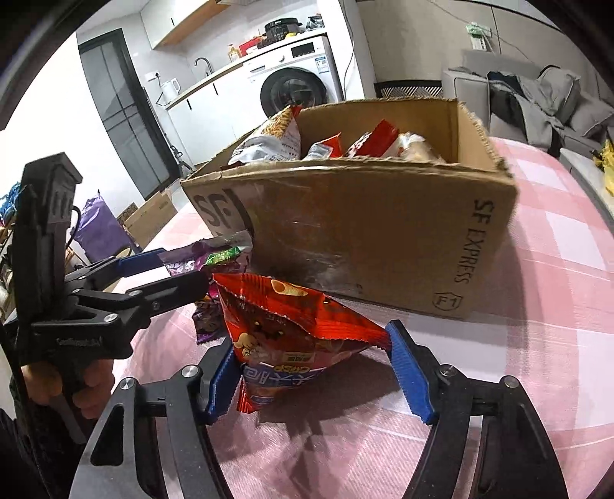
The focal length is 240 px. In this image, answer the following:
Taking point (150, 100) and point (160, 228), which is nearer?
point (160, 228)

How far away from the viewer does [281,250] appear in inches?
6.45

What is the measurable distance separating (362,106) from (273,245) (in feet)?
0.623

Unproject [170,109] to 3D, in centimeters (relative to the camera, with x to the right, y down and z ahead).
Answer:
(-185.4, -195.8, 206.0)

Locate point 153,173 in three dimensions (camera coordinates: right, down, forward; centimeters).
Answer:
(-206.7, -115.3, 228.7)

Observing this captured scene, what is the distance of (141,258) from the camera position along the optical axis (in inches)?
6.59

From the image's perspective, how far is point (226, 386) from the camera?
79mm

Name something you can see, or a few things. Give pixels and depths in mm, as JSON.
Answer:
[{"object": "cardboard box", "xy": [364, 238], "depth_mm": 121}]

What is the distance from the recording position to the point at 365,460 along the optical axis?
0.108m

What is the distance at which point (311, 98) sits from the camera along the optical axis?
1.495 m

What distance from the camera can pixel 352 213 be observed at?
111mm

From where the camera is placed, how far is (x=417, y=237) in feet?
0.345

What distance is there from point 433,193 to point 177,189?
324.3 centimetres

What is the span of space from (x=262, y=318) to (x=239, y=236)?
0.262 feet

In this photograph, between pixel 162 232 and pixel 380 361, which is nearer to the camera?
pixel 380 361

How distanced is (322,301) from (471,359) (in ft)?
0.397

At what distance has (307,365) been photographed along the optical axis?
107 mm

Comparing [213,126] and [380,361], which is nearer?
[380,361]
